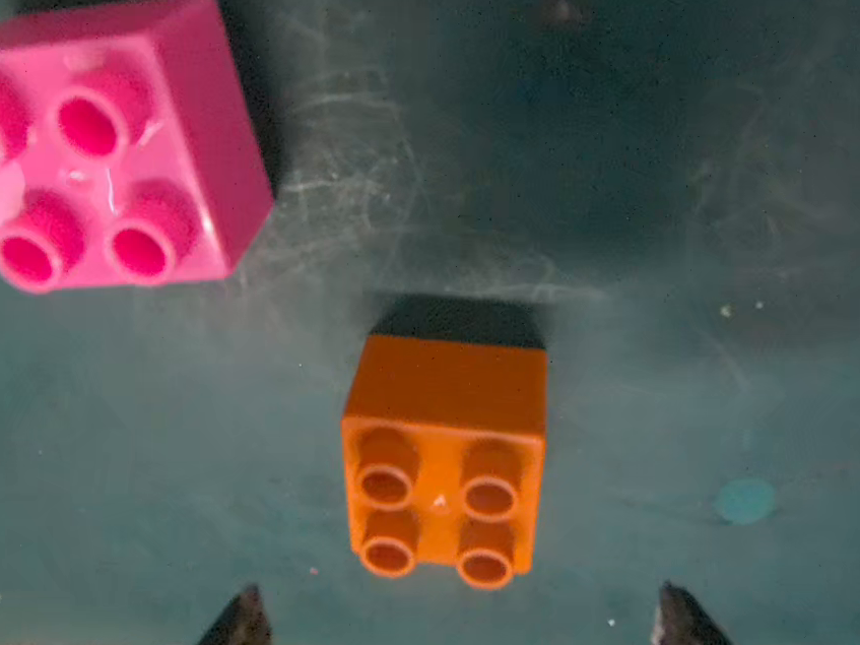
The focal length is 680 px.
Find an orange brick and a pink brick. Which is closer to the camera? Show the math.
Orange brick: at (444, 425), depth ≈ 10.5 cm
Pink brick: at (85, 108), depth ≈ 8.4 cm
Compare the depths: 8.4 < 10.5
Closer: pink brick
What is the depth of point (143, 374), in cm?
13.2
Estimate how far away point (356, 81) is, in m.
0.10
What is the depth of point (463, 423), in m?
0.10
